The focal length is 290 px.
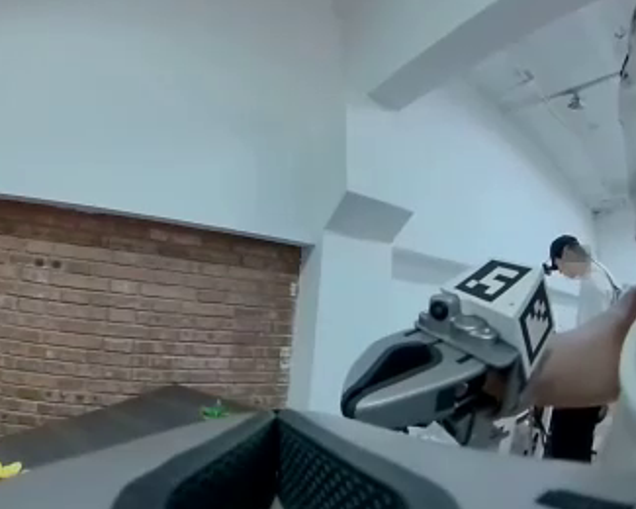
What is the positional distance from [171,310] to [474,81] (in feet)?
9.378

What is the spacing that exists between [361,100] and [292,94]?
1.091ft

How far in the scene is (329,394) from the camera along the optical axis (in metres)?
1.240

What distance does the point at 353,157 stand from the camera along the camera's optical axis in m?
1.223

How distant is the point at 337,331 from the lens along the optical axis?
50.62 inches

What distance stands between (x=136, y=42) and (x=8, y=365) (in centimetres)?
144.8

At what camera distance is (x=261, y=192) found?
3.999ft

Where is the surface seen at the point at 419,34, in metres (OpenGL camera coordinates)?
(0.439, 0.888, -1.046)

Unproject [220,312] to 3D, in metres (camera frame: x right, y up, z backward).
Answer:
(-0.418, -0.251, -1.210)

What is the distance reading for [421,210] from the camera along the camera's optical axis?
1.746 m

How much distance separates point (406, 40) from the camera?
1112 millimetres

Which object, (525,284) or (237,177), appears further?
(237,177)

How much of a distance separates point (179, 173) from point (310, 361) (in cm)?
95.1

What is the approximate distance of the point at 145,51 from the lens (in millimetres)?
989

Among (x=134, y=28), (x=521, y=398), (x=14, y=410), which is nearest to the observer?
(x=521, y=398)

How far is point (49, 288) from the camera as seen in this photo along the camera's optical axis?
845mm

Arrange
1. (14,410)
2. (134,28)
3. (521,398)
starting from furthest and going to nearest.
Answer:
(134,28)
(14,410)
(521,398)

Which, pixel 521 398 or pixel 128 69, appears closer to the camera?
pixel 521 398

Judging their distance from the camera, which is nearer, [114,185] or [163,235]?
[114,185]

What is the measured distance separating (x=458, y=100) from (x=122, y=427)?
2.815 m

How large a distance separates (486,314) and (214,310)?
1.142 m

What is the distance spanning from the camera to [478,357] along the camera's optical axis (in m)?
0.215

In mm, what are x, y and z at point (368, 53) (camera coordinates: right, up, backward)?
(277, 988, -1324)
